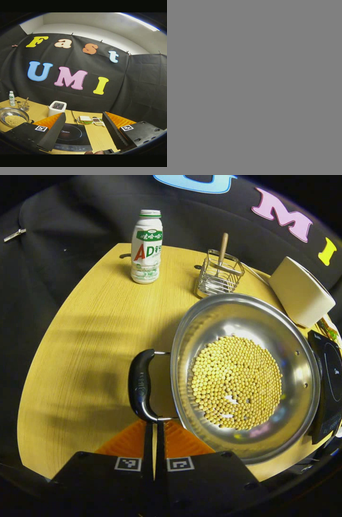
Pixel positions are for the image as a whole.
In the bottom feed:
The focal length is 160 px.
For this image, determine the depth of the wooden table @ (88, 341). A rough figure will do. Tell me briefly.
22 cm from the camera.
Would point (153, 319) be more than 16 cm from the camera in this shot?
yes
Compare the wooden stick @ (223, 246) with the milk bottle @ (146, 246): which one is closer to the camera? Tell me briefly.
Looks like the milk bottle.
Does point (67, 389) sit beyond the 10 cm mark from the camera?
yes
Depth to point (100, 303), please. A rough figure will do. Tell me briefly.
26 cm from the camera.
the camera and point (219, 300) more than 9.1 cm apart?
yes
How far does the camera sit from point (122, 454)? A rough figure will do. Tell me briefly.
The depth is 7 cm.
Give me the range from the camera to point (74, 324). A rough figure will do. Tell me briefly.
That's 23 cm.
